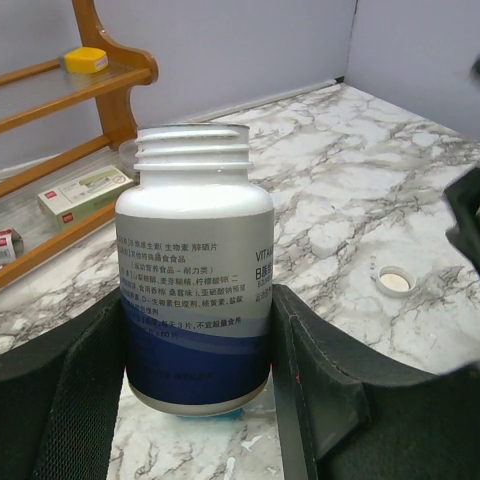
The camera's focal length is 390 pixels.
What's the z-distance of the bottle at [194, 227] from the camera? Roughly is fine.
About 10 cm from the camera.
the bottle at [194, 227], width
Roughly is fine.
Roughly 5 cm.
